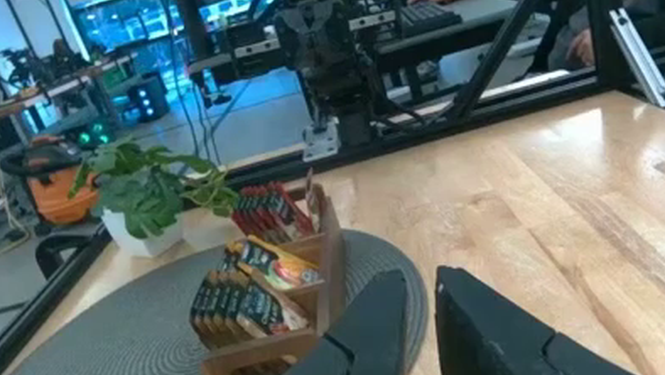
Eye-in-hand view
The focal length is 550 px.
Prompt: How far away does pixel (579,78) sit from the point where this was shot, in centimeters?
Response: 76.1 cm

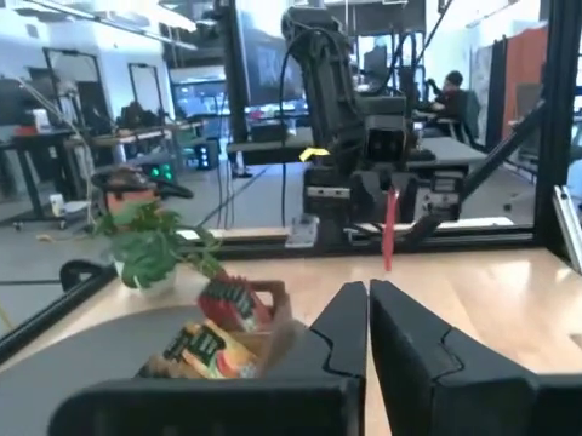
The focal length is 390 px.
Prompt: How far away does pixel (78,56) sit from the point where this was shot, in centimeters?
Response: 461.3 cm

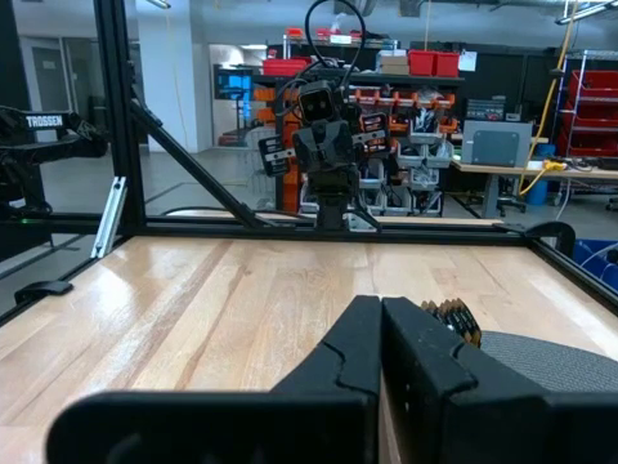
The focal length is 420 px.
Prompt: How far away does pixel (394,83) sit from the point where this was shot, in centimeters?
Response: 207.2 cm

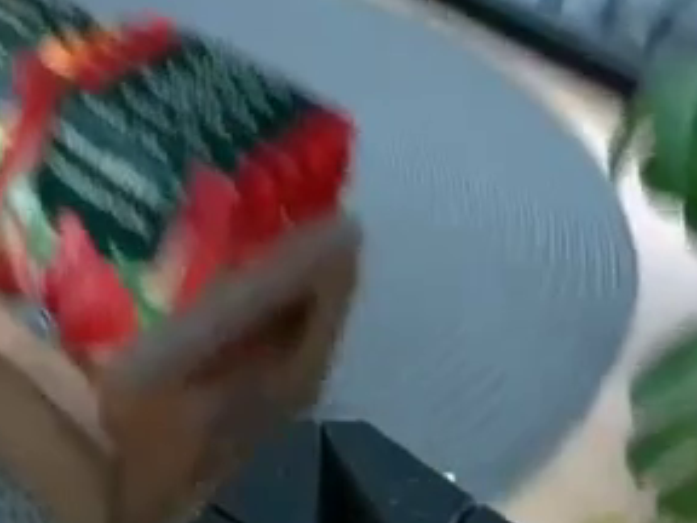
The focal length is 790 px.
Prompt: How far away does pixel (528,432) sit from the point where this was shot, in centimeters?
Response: 23.1 cm

